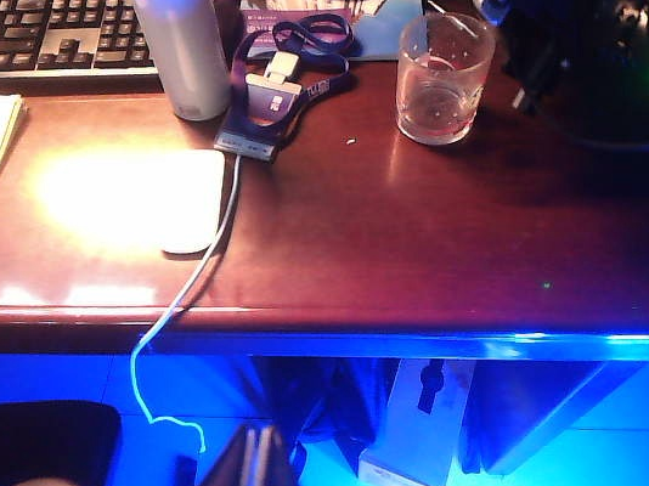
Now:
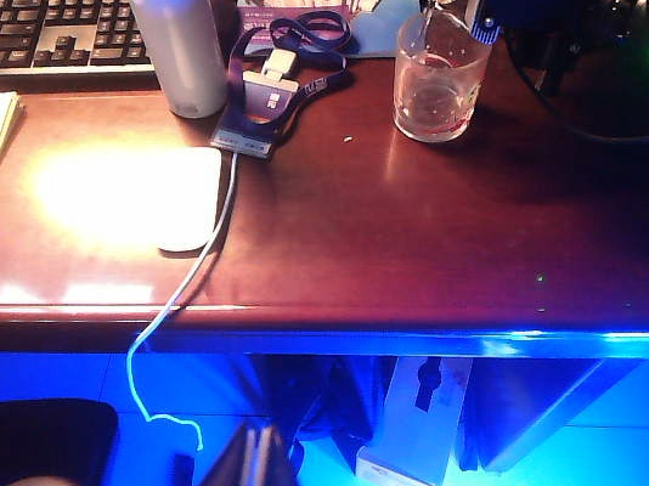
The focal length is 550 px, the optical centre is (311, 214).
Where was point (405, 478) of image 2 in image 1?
[407, 480]
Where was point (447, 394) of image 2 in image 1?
[450, 396]
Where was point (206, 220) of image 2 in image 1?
[209, 222]
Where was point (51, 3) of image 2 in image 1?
[55, 6]
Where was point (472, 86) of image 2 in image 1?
[474, 89]
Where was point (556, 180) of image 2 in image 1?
[558, 182]
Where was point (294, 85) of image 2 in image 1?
[297, 88]
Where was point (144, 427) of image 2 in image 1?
[147, 428]
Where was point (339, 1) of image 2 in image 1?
[342, 4]
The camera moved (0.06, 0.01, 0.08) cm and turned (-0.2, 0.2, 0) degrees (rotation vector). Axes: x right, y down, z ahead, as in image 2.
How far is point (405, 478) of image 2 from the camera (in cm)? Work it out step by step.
Match in image 1: (407, 480)
Lens distortion: small
Corrected for the turn = (407, 480) rotated by (0.2, -0.2, 0) degrees = (405, 477)
Parallax in y = 477 - 478 = -1 px, too small to triangulate
Depth ≈ 97.1 cm
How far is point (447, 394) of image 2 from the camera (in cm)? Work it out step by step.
Match in image 1: (450, 396)
Lens distortion: small
Corrected for the turn = (450, 396) rotated by (0.2, -0.2, 0) degrees = (448, 394)
Parallax in x = 448 - 447 = 1 px, too small to triangulate
Depth ≈ 102.4 cm
